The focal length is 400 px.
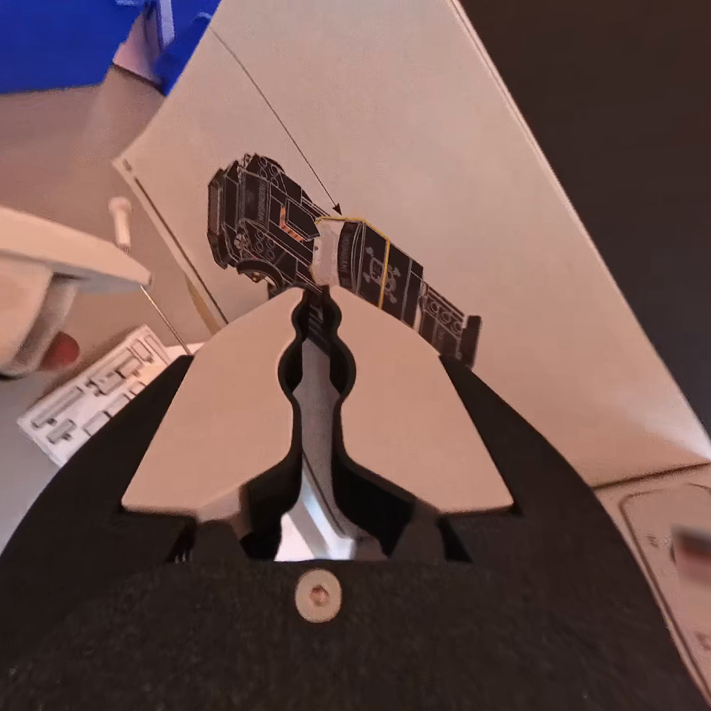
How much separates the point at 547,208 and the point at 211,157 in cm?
11.1

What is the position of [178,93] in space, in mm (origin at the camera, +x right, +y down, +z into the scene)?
(-63, -93, 126)

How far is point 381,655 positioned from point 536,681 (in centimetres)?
1.7

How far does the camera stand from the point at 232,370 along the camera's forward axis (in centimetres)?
9.0

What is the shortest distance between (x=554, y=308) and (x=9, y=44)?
0.347 meters

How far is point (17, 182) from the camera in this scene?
0.820 ft

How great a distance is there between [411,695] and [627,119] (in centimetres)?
13.1

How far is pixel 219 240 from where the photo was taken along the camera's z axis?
0.148m

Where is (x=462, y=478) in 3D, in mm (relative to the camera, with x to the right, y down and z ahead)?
(18, 20, 72)

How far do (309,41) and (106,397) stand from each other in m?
0.247

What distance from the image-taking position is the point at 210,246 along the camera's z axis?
0.495 feet

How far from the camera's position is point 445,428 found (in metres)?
0.080

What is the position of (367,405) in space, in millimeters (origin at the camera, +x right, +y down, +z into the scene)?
(2, 10, 84)

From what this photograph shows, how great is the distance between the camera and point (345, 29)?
9.5 centimetres

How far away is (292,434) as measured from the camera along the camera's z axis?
7.7 centimetres

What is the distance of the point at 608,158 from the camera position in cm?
10.7

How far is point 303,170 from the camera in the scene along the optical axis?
120 mm
